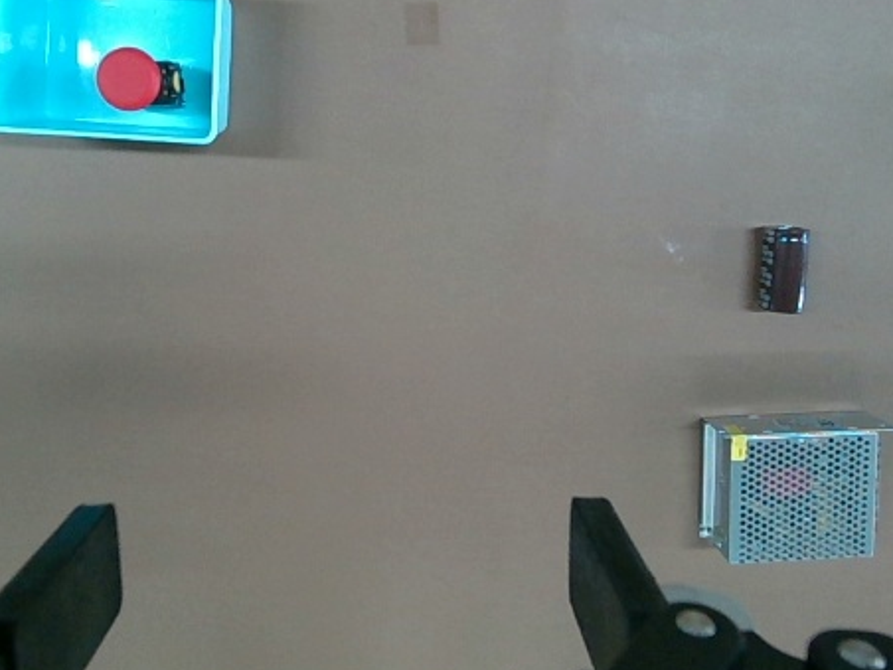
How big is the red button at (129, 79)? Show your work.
Actual size ≈ 3.8 cm
Edges: (97, 79), (161, 79)
Size in the image = 161 − 97 = 64 px
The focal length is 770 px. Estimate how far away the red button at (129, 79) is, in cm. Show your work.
Distance from the camera = focal length × actual size ÷ size in the image = 770 × 3.8 ÷ 64 = 45.7 cm
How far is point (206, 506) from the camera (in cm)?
57.6
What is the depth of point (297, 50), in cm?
54.1
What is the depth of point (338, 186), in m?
0.55
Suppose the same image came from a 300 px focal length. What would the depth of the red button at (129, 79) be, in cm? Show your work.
Distance from the camera = focal length × actual size ÷ size in the image = 300 × 3.8 ÷ 64 = 17.8 cm
